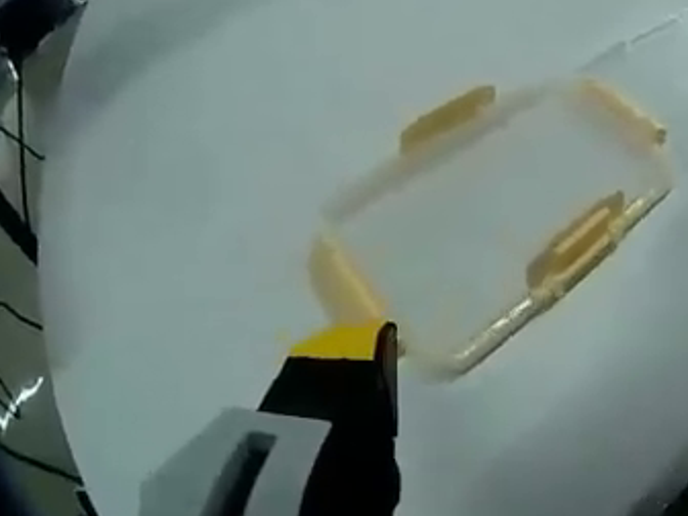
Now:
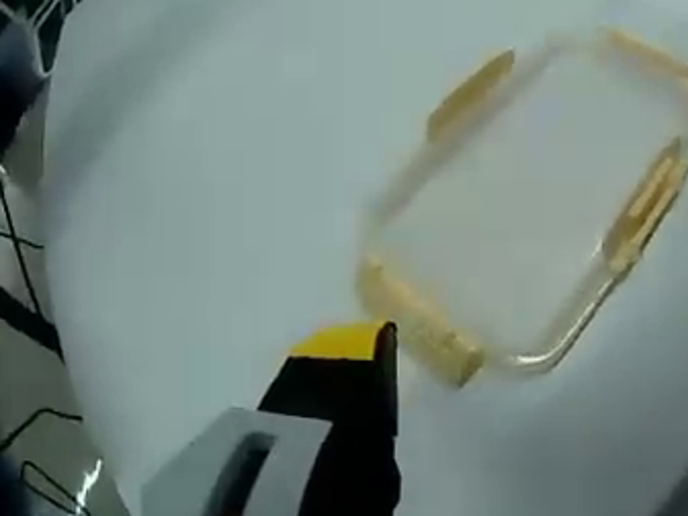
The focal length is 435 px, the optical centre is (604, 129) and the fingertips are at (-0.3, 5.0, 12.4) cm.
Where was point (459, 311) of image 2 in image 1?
[395, 306]
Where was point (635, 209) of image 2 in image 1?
[562, 248]
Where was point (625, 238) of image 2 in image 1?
[550, 273]
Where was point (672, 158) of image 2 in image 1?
[611, 208]
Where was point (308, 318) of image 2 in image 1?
[266, 293]
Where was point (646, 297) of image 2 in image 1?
[564, 332]
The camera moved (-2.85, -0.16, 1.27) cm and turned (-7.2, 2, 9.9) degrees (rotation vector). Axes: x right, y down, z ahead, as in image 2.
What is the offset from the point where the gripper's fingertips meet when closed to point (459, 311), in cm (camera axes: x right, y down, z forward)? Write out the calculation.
Same point in image 1: (395, 306)
Lens distortion: too large to triangulate
Estimated depth: about 15.9 cm
Right of the camera: about -5.9 cm
Down from the camera: about 7.4 cm
From the fingertips = (right, down, depth) - fingertips = (-5.9, 7.4, 15.9) - (-0.3, 5.0, 12.4) = (-5.6, 2.4, 3.5) cm
Between the fingers? no
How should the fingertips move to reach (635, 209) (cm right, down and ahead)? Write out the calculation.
Same point in image 1: (562, 248)
Lens distortion: small
Without the rotation = (562, 248) rotated by (7.2, -2, -9.9) degrees = (564, 198)
Disparity in x = 564 - 635 = -71 px
Pixels from centre = 564 - 604 = -40 px
Depth = (focal length * move right - pixels from centre * move ahead) / disparity = (435 * (-2.85) - (-40) * 1.27) / (-71) = (-1239.75 - (-50.8)) / (-71) = -1188.95 / (-71) = 16.7 cm
Right of the camera = (x - centre x) * depth / focal length = (635 - 604) * 16.7 / 435 = 1.2 cm
Down from the camera = (y - centre y) * depth / focal length = (209 - 129) * 16.7 / 435 = 3.1 cm
From the fingertips = (right, down, depth) - fingertips = (1.2, 3.1, 16.7) - (-0.3, 5.0, 12.4) = (1.5, -1.9, 4.3) cm
Between the fingers? no
